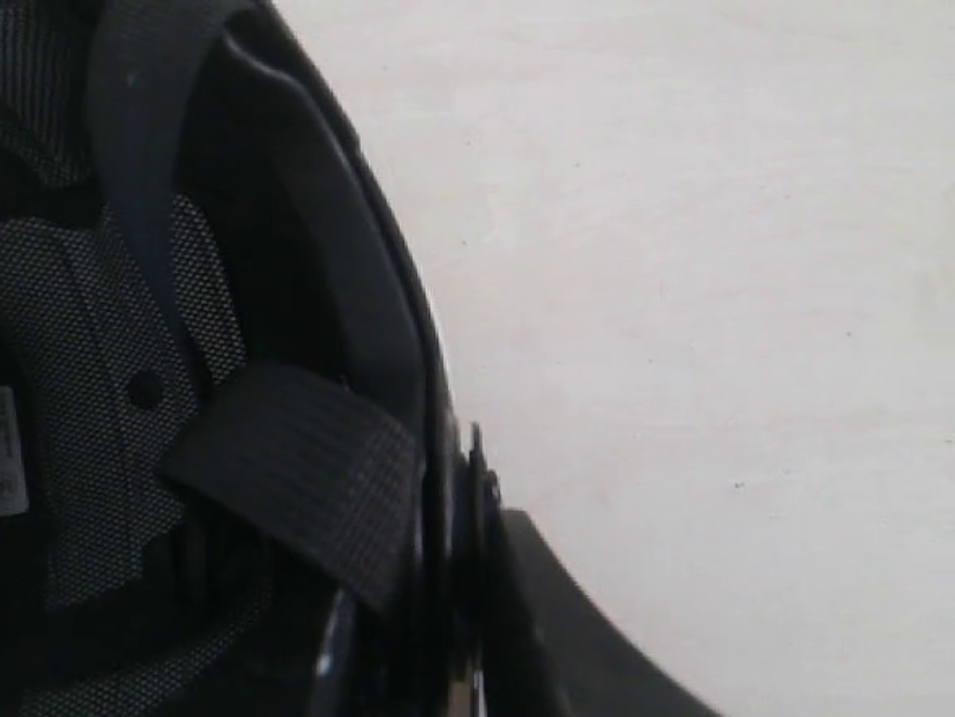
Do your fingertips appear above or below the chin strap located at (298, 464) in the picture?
below
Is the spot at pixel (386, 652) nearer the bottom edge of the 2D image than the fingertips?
yes
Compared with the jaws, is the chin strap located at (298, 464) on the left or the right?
left
